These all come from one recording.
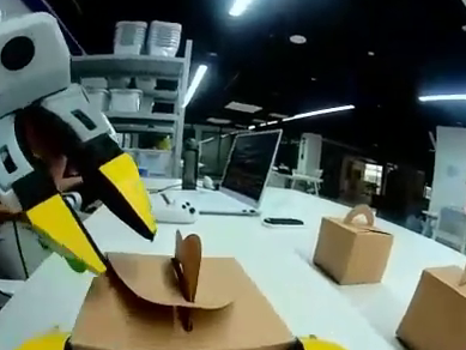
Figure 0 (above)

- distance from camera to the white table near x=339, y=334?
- Around 21.3 cm
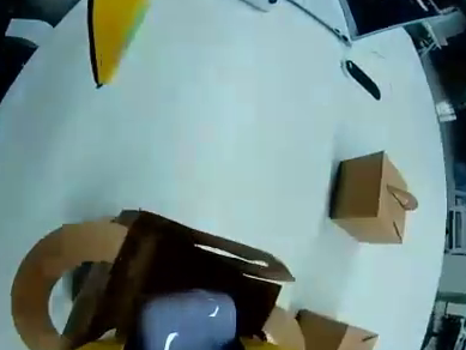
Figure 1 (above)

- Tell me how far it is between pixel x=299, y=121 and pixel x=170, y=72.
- Around 18.5 cm
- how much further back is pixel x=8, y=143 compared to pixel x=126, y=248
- Around 7.6 cm
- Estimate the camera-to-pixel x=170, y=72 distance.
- Around 26.8 cm
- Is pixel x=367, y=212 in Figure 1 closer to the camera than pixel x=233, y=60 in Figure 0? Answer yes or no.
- Yes
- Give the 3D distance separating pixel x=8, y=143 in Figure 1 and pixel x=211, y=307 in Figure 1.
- Around 23.7 cm
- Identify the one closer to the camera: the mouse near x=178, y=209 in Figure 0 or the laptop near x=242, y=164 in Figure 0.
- The mouse
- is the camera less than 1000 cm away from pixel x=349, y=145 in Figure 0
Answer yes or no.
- Yes
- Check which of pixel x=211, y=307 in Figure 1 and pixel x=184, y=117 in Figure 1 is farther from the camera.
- Pixel x=184, y=117 in Figure 1
